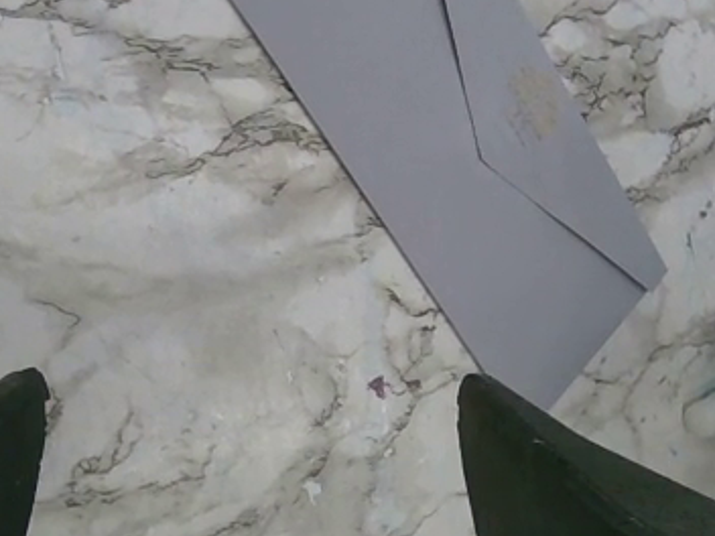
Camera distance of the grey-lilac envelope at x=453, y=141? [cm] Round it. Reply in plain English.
It's about 32 cm away.
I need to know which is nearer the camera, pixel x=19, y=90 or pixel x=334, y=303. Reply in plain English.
Going with pixel x=19, y=90.
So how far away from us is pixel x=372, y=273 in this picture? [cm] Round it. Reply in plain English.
The camera is 31 cm from pixel x=372, y=273.
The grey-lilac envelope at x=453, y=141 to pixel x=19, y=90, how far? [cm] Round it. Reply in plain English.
About 17 cm apart.
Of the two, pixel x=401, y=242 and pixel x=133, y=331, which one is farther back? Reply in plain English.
I think pixel x=401, y=242.
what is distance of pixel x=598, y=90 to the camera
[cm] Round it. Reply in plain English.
I'd estimate 37 cm.
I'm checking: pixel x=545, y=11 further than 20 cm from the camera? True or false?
true
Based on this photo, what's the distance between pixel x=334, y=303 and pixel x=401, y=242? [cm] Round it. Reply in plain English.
Looks like 4 cm.
